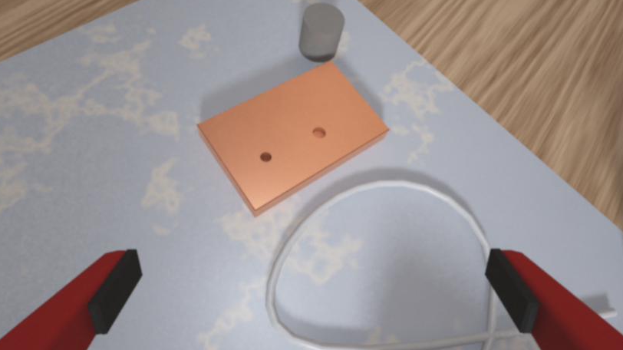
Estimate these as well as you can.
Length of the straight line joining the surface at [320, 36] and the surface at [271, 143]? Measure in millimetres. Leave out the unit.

68

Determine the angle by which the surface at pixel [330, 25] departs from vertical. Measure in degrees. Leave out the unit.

90

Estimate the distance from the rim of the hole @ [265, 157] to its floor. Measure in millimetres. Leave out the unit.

9

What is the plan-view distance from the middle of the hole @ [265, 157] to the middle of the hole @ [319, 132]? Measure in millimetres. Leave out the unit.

31

